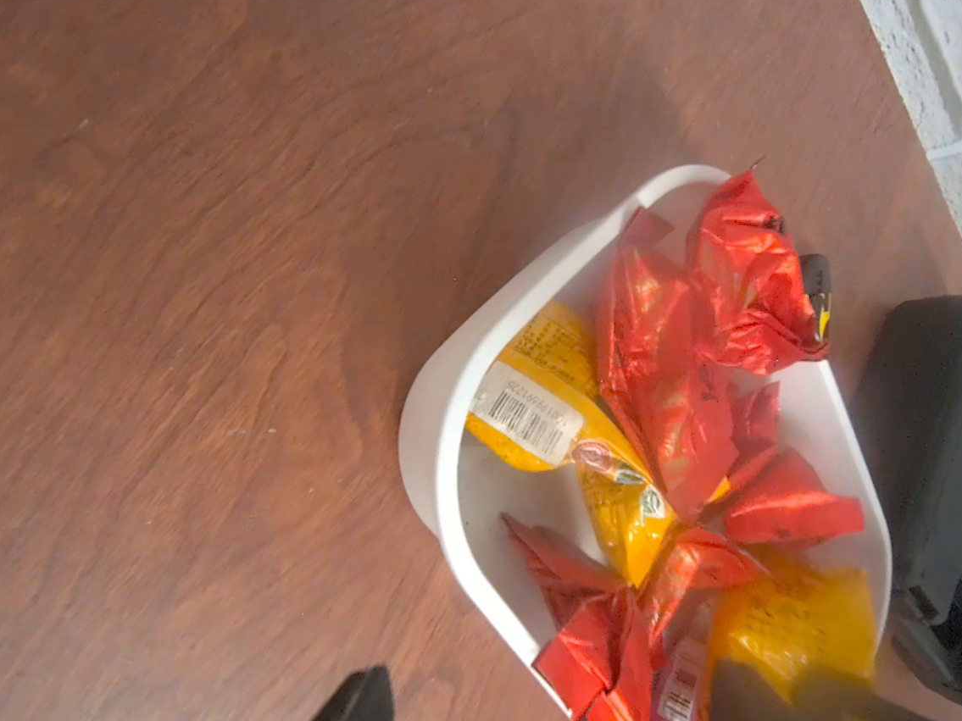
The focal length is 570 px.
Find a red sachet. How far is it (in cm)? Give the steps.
Location: (740, 251)
Edges: (717, 190), (775, 370)
Apparent size = sqrt((775 - 717)^2 + (370 - 190)^2) = 189 px
Physical size ≈ 6.0 cm
Depth = focal length * physical size / apparent size = 570 * 6.0 / 189 = 18.1 cm
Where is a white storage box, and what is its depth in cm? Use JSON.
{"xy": [441, 456], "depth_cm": 14.5}
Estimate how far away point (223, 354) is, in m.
0.174
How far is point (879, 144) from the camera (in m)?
0.393
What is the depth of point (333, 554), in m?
0.195
